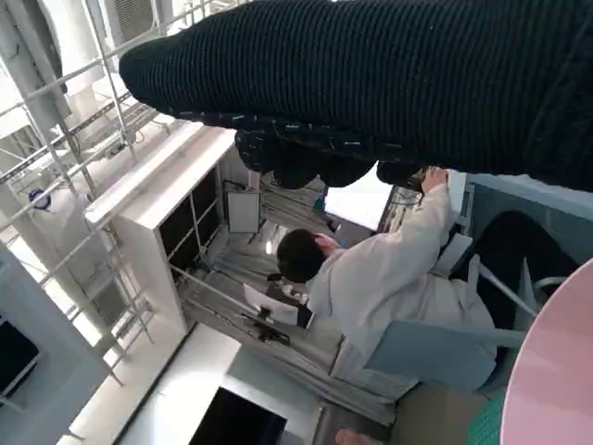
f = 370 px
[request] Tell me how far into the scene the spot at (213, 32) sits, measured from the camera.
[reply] 7.6 cm
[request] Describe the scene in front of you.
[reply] A dark-haired person in a pale top sits on a chair at a workstation with a bright screen, and the view is tilted. A large black ribbed object crosses the top of the view, and part of a smooth pink object shows at the right edge. White structures, metal rails and cables fill much of the rest of the room.
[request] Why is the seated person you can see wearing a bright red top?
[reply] The seated person's top isn't red; it's a pale, whitish colour.
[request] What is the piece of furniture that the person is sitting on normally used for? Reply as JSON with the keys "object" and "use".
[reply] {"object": "chair", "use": "sitting on"}
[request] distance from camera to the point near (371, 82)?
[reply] 6.5 cm
